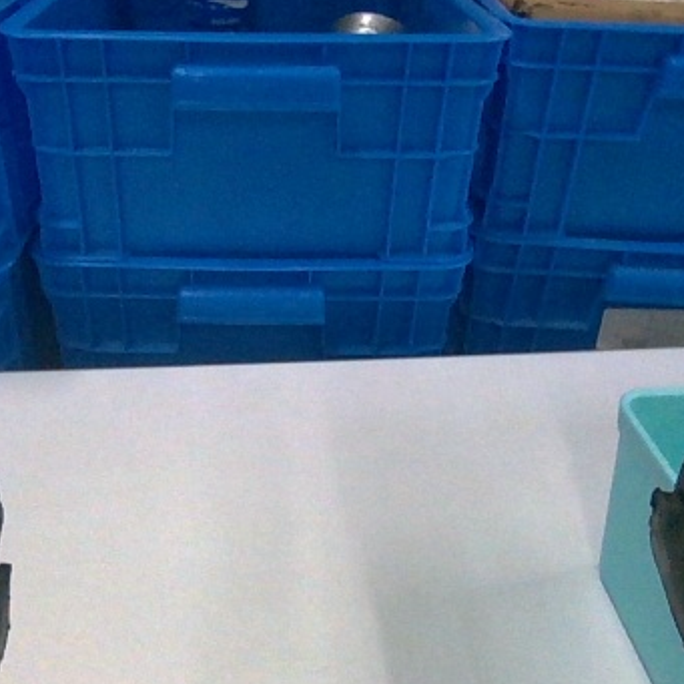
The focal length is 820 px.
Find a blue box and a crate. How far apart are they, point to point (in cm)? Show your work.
Blue box: at (642, 133), depth ~ 56.5 cm
Crate: at (291, 139), depth ~ 52.5 cm
Gap across the image ~ 24.6 cm
Depth gap = 56.5 - 52.5 = 4.0 cm
Distance = sqrt(gap across the image**2 + depth gap**2) = sqrt(24.6**2 + 4.0**2) = 24.9 cm
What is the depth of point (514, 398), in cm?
52.5
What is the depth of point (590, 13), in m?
0.610
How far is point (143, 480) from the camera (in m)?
0.462
